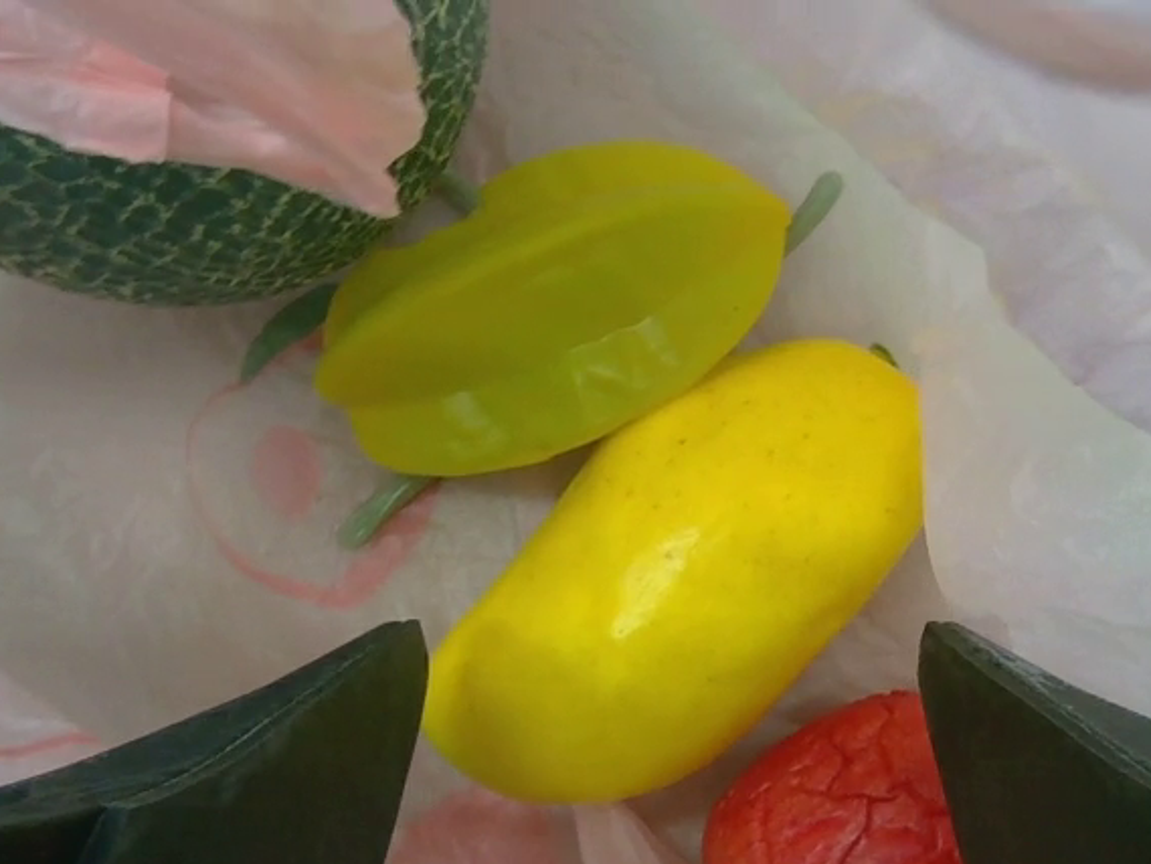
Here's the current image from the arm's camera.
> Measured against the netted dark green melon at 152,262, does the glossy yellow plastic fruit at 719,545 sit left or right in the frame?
right
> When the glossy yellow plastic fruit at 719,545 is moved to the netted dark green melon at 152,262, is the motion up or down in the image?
up
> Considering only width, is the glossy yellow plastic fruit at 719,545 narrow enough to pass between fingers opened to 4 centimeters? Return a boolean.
false
